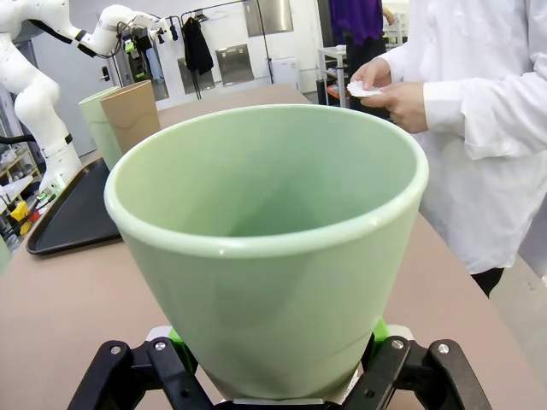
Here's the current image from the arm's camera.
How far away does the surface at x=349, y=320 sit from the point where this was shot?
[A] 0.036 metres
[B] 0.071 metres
[B] 0.071 metres
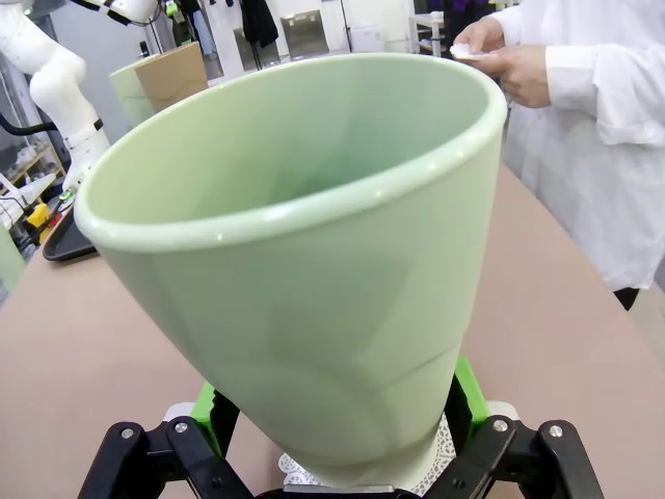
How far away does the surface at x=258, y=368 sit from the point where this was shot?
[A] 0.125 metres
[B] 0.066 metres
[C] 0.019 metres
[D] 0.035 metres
[B] 0.066 metres
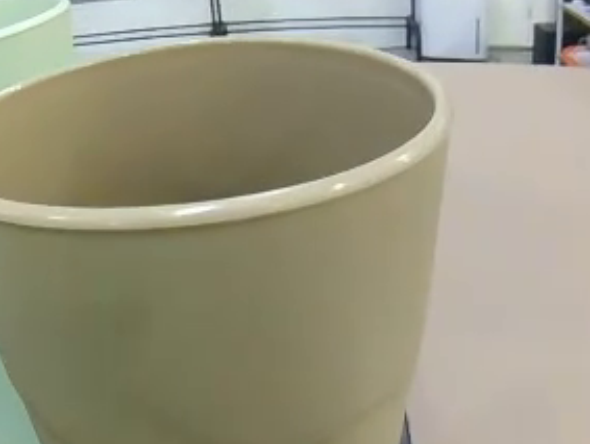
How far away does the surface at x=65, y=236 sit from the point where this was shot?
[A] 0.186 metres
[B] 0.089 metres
[B] 0.089 metres
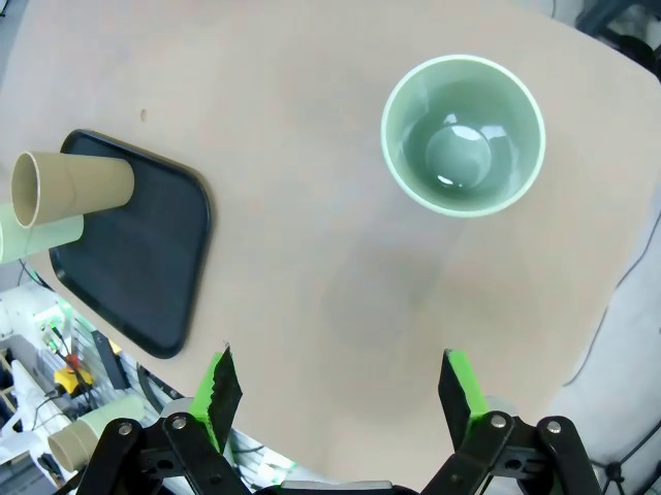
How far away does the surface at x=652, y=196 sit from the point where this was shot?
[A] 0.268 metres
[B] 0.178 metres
[A] 0.268 metres
